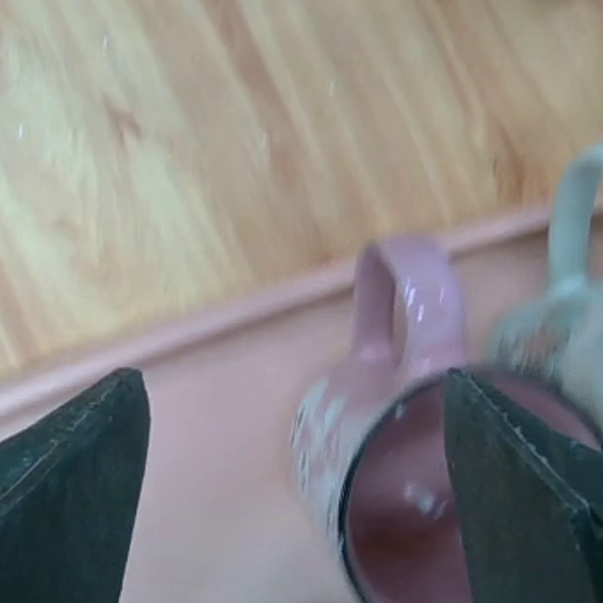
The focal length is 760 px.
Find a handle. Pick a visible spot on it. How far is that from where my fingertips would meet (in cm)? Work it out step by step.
Where the fingertips would meet: at (272, 389), depth ≈ 14.9 cm
Handle: at (407, 284), depth ≈ 22.5 cm
Forward = object depth - fingertip depth = 22.5 - 14.9 = 7.6 cm
Right of the fingertips ≈ 3.7 cm
Down from the fingertips ≈ -2.2 cm
Straight-line distance = √(forward² + right² + down²) = √(7.6² + 3.7² + (-2.2)²) = 8.7 cm
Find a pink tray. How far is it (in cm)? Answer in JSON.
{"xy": [234, 589], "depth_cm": 32.6}
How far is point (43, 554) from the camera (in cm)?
8.8
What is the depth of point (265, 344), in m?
0.333
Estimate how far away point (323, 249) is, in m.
0.352
